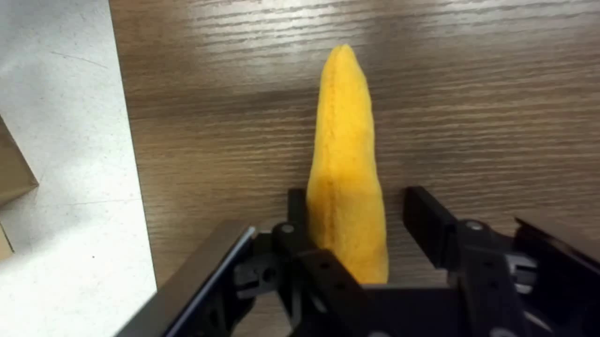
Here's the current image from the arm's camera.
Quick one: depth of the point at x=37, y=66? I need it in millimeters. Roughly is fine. 916
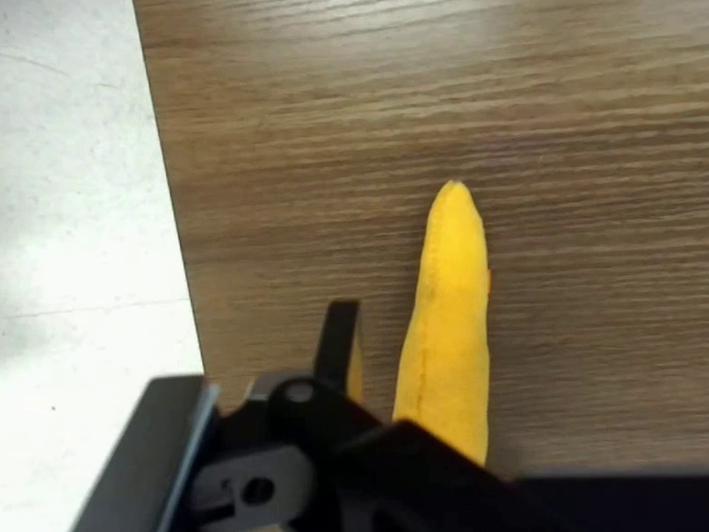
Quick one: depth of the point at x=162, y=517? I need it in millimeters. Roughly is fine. 90
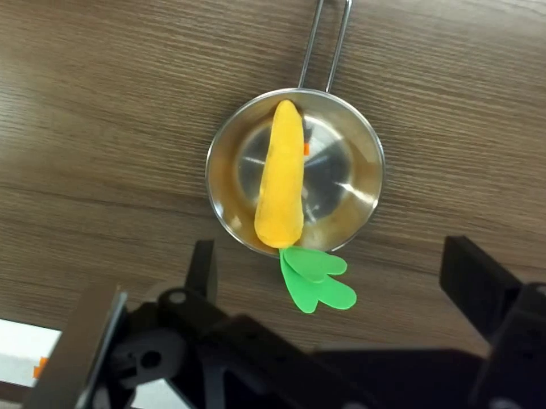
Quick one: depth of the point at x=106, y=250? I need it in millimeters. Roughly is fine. 388
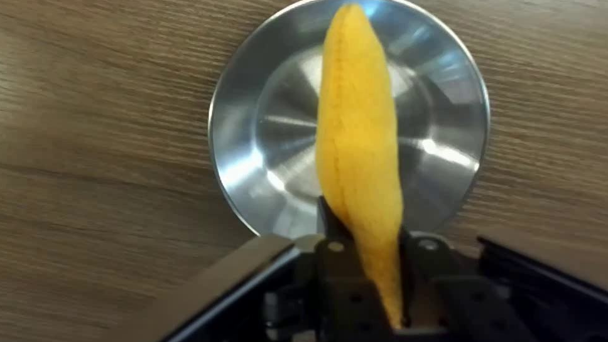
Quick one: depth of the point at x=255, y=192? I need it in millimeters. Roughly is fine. 247
